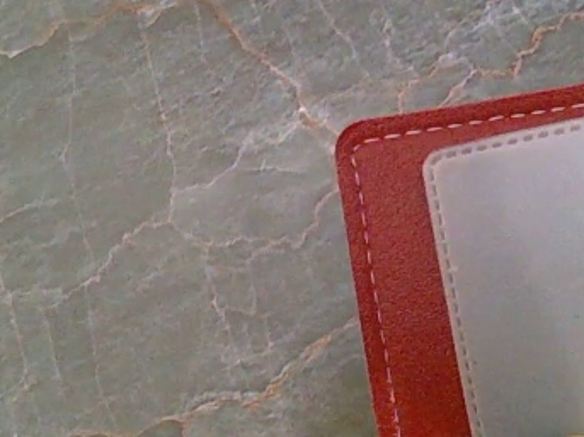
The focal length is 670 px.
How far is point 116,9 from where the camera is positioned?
0.436ft

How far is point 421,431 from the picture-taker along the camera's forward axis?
0.315 ft

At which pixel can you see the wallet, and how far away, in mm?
(395,329), 97 mm

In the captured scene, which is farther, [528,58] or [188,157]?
[188,157]

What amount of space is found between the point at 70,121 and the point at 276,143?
44 mm

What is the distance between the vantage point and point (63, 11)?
0.138 m

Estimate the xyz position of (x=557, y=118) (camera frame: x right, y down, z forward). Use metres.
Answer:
(0.038, -0.014, 0.091)

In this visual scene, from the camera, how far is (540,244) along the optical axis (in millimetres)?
90

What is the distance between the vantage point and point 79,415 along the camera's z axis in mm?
131

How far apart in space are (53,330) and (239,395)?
0.041 m

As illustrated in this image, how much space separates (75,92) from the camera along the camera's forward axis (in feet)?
0.446

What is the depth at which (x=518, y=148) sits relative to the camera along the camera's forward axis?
0.301 feet

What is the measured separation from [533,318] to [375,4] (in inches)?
2.28

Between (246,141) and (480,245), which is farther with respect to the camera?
(246,141)

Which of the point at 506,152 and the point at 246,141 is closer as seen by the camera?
the point at 506,152

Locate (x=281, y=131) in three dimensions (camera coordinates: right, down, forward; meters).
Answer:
(-0.001, -0.015, 0.117)

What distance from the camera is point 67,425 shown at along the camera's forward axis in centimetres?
13.2

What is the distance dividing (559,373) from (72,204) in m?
0.094
